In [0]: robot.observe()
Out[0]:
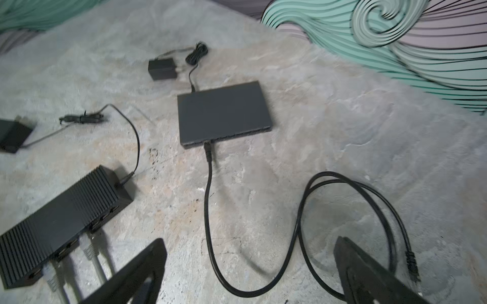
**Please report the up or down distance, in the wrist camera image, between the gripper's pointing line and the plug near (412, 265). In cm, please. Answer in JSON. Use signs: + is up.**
{"up_cm": -14.2}

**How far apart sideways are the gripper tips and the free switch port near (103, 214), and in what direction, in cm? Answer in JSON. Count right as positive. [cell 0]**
{"right_cm": -20.0}

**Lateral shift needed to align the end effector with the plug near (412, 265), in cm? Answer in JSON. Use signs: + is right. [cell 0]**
{"right_cm": 21.5}

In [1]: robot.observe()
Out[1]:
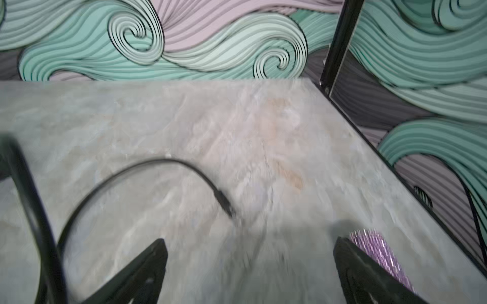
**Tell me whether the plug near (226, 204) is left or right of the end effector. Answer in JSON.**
{"value": "left"}

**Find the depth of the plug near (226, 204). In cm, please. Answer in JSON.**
{"value_cm": 19.7}

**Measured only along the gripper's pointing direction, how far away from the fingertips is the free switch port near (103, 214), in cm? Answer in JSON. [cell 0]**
{"value_cm": 11.2}

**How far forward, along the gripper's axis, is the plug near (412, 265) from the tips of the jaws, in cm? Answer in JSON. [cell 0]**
{"value_cm": 7.2}

